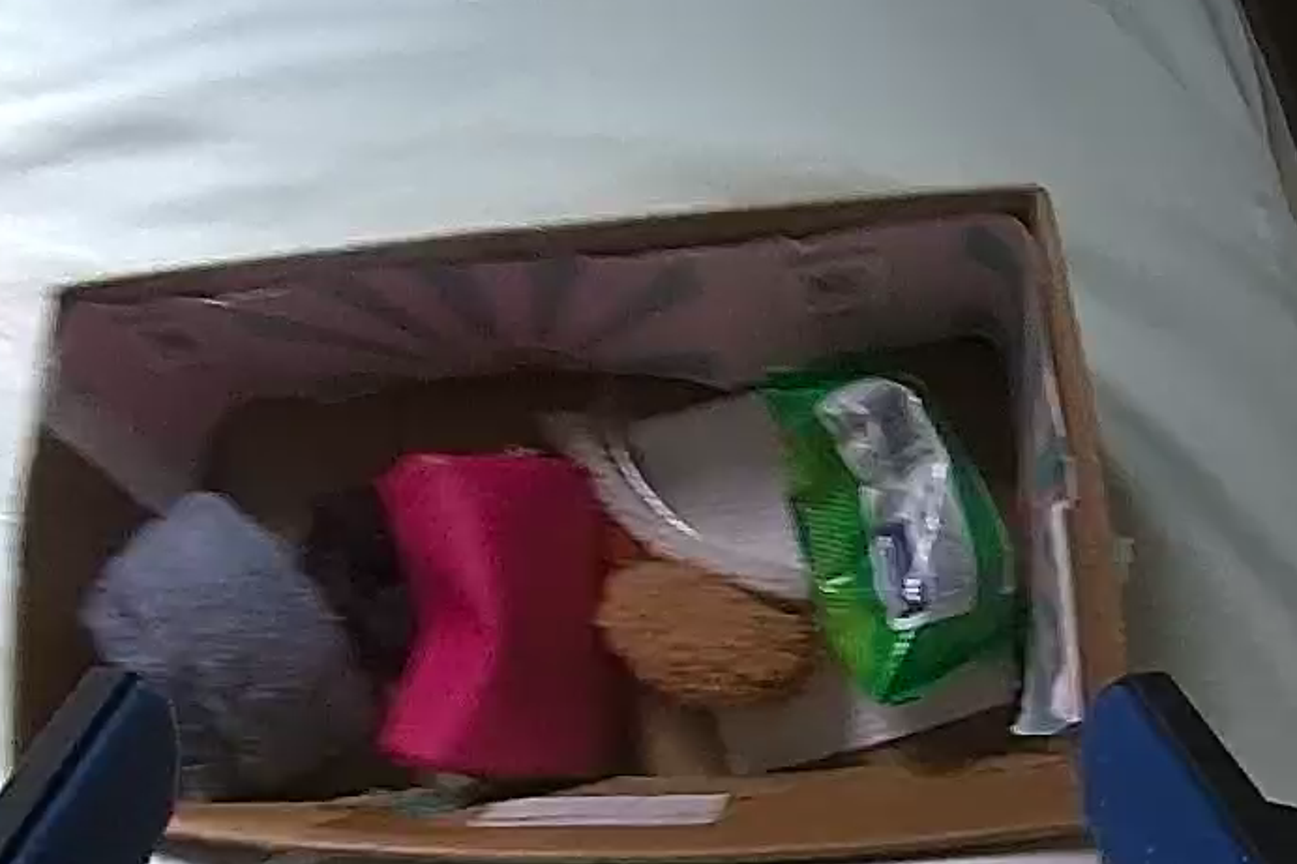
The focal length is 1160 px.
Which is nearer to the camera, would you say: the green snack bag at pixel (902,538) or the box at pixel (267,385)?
green snack bag

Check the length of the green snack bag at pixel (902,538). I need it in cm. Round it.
9

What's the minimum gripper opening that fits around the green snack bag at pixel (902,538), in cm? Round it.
6

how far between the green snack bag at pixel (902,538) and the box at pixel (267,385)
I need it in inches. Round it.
9

